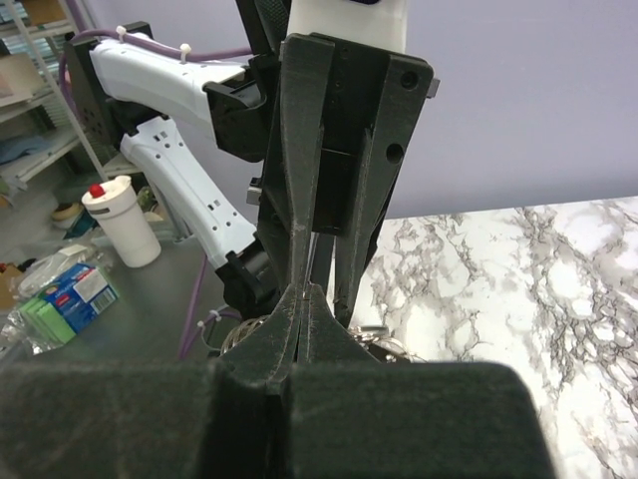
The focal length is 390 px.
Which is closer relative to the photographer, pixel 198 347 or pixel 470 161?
pixel 198 347

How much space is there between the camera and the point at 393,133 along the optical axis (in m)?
0.17

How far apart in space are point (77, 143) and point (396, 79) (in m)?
2.72

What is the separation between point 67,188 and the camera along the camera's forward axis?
262.0 cm

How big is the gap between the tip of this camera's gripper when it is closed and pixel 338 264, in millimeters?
33

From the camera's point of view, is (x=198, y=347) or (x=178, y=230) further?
(x=178, y=230)

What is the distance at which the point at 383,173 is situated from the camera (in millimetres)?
175

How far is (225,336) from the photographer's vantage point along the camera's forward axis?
23.29 inches

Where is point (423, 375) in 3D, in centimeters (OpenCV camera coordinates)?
(0.9, 1.1, 3.3)

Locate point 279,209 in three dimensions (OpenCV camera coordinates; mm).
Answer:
(-21, -16, 197)

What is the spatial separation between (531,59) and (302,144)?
59.4 cm

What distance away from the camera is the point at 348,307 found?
0.16m

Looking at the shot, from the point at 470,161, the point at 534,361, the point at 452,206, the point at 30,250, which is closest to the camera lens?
the point at 534,361

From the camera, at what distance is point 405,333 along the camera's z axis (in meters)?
0.53

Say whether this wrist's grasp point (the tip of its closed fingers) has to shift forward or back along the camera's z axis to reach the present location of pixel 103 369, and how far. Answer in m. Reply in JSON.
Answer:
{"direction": "back", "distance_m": 0.114}

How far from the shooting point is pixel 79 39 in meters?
0.39

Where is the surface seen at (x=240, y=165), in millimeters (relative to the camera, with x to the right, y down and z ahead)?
(-159, -150, 769)

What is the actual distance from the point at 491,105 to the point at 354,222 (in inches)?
23.16

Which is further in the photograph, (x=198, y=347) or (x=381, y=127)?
(x=198, y=347)

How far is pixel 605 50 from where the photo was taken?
582 millimetres

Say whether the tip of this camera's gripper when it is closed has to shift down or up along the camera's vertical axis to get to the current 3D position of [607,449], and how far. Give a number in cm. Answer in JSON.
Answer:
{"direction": "down", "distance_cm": 18.2}

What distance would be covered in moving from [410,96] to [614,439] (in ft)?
1.37

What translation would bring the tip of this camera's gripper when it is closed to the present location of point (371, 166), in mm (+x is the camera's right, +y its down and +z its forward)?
(28, -53, 24)

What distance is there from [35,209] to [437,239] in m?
2.70

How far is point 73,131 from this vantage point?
240.5 centimetres

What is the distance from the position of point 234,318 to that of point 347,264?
485 mm

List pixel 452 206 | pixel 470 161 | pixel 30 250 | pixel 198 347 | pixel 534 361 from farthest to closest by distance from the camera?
pixel 30 250, pixel 452 206, pixel 470 161, pixel 198 347, pixel 534 361
